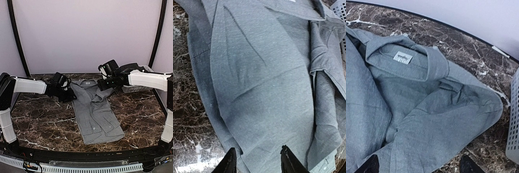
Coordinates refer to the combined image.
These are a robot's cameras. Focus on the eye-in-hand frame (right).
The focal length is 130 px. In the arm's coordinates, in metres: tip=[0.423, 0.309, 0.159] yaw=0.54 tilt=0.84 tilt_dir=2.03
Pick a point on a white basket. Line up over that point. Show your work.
White basket: at (518, 117)
Going straight down, the gripper lands at: (414, 154)
Error right in the picture ≈ 0.197 m
Error up in the picture ≈ 0.048 m
Picture right, in the arm's axes = (cos(yaw), sin(yaw)) = (cos(0.54), sin(0.54)) = (0.858, 0.514)
Picture up, in the arm's axes = (-sin(yaw), cos(yaw)) = (-0.514, 0.858)
Move = error right · picture right + error up · picture up = 0.197 · (0.858, 0.514) + 0.048 · (-0.514, 0.858) = (0.144, 0.142) m
New position = tip + move = (0.423, 0.309) + (0.144, 0.142) = (0.567, 0.451) m
Distance to move = √(0.144² + 0.142²) = 0.202 m
Lined up already (within 0.02 m)? 0.202 ≥ 0.02, so no
